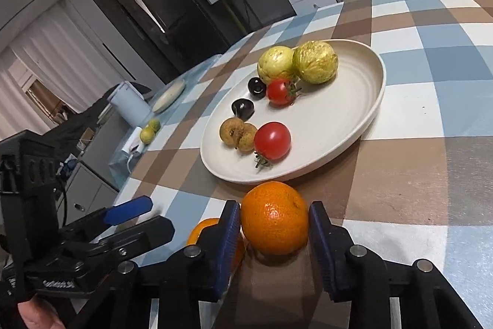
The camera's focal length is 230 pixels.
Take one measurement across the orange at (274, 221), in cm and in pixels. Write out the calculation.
Physical span ≈ 4.1 cm
Edge pixels: (274, 181), (274, 254)
Span in pixels = 254 - 181 = 73 px
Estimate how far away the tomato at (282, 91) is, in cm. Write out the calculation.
Physical span ≈ 3.2 cm
Edge pixels: (266, 91), (296, 91)
Span in pixels = 296 - 266 = 30 px
Depth = focal length · physical span / span in pixels = 230 · 3.2 / 30 = 24.5 cm
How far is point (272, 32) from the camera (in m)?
0.484
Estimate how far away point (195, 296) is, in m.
0.061
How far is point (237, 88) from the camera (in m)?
0.289
